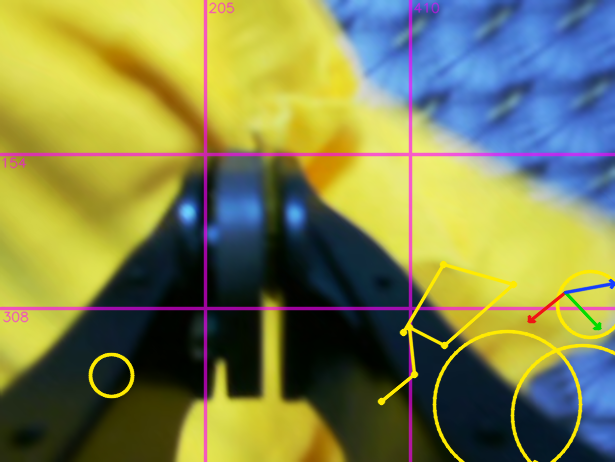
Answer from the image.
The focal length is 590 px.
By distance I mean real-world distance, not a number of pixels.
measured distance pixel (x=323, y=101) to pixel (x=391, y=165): 1.1 inches
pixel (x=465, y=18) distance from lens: 7.7 inches
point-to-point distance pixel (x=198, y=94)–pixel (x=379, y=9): 2.7 inches
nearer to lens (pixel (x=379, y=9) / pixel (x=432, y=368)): Pixel (x=432, y=368)
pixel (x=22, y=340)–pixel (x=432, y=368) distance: 5.4 inches
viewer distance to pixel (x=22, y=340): 6.4 inches
